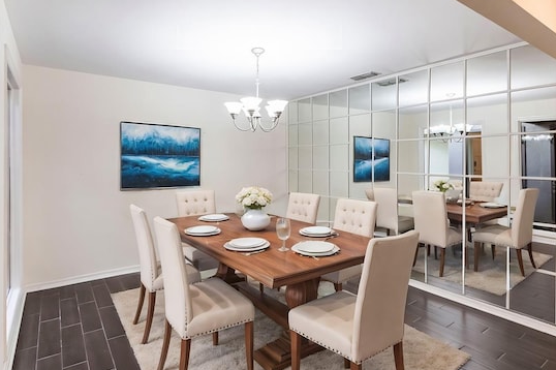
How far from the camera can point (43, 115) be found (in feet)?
11.0

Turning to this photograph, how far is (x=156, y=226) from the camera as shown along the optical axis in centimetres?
199

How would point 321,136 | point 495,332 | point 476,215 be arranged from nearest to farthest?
point 495,332 → point 476,215 → point 321,136

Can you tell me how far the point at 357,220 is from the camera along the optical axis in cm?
296

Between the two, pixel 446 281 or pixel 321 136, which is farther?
pixel 321 136

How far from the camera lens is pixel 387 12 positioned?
2325mm

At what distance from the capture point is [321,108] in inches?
203

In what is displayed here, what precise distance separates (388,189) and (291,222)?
1.40 m

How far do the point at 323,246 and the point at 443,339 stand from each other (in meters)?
1.27

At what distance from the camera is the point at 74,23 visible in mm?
2385

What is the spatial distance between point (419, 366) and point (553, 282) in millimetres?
1437

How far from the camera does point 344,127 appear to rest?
4859 millimetres

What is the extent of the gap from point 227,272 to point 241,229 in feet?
1.81

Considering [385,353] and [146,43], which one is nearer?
[385,353]

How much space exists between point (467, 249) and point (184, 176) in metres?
3.36

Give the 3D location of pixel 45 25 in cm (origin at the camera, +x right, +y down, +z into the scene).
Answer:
(-178, -122, 241)

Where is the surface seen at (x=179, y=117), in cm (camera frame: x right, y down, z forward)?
(-132, -90, 429)

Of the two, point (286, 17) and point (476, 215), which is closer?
point (286, 17)

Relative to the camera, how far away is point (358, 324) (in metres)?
1.62

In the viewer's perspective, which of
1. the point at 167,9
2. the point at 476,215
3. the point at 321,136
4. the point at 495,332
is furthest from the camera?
the point at 321,136

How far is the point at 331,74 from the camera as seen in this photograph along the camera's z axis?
12.6 feet

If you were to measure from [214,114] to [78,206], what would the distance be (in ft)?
6.94

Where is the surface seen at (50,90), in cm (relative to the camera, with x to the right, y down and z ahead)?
(-246, -102, 340)
